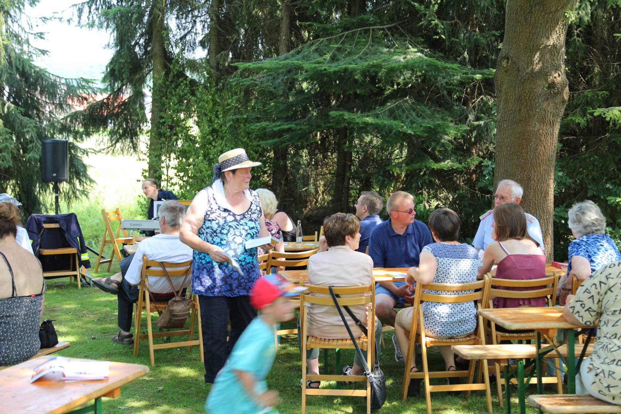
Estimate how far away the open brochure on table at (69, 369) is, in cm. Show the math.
Edges: (33, 370), (109, 367)
True size ≈ 32.0 cm
Size in pixels = √((109 − 33)² + (370 − 367)²) = 76 px
Focal length ≈ 570 px
Distance = focal length × true size / size in pixels = 570 × 32.0 / 76 = 240.0 cm
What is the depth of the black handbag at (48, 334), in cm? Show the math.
Edges: (46, 319), (49, 348)
True size ≈ 19.2 cm
Size in pixels = √((49 − 46)² + (348 − 319)²) = 29 px
Distance = focal length × true size / size in pixels = 570 × 19.2 / 29 = 377.4 cm
